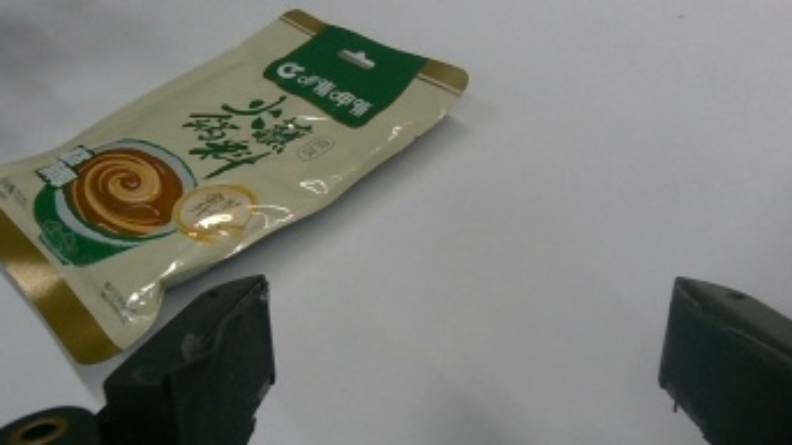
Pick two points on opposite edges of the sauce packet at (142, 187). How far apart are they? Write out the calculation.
True size ~ 18.3 cm
Endpoints: (13, 280), (356, 34)
Apparent size = sqrt((356 - 13)**2 + (280 - 34)**2) = 422 px
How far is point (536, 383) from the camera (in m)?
0.161
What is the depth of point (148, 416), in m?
0.063
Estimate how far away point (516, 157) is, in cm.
21.9
